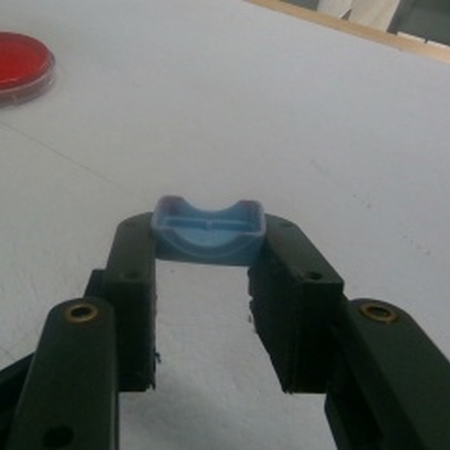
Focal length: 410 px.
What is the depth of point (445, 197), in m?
0.219
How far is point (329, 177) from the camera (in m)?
0.223
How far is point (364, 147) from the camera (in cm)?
24.6
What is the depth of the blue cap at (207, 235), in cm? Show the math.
Real size ≈ 1.1 cm
Endpoints: (205, 263), (209, 211)
Size in pixels = √((209 − 205)² + (263 − 211)²) = 52 px
Distance = focal length × real size / size in pixels = 410 × 1.1 / 52 = 8.7 cm
